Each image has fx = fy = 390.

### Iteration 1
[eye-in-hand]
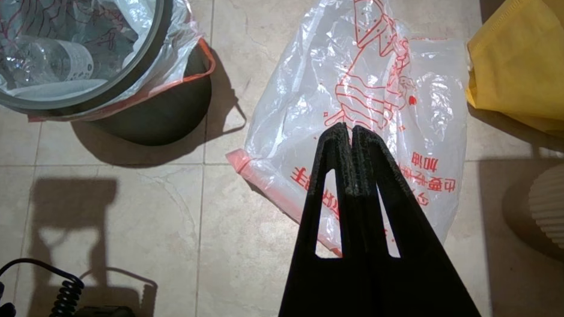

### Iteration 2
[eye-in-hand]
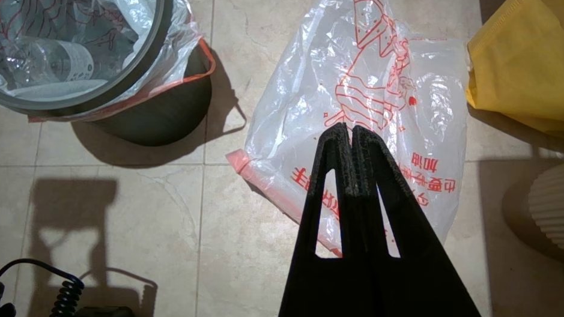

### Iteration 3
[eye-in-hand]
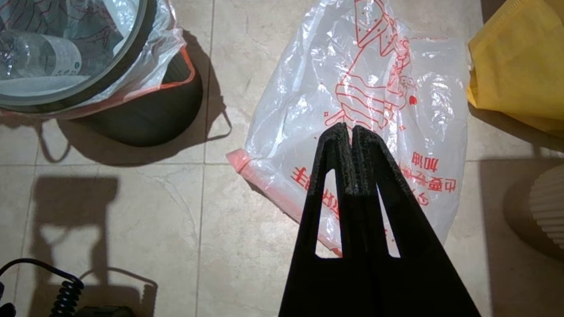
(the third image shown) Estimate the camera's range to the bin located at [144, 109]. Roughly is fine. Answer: It's roughly 58 centimeters from the lens.
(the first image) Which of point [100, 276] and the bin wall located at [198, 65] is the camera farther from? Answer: Point [100, 276] is the farther one.
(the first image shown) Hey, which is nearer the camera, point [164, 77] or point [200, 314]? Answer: I'd say point [164, 77].
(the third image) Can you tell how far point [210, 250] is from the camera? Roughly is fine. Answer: 66 centimeters or so.
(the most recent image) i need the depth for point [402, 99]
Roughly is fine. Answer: The camera is 58 centimeters from point [402, 99].
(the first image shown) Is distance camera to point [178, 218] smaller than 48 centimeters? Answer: no
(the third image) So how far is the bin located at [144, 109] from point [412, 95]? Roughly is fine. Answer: Just about 40 centimeters.
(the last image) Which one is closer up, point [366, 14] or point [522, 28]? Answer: point [522, 28]
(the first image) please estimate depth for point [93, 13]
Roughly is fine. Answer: Roughly 59 centimeters.
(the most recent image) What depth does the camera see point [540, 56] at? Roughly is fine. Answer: I'd estimate 49 centimeters.
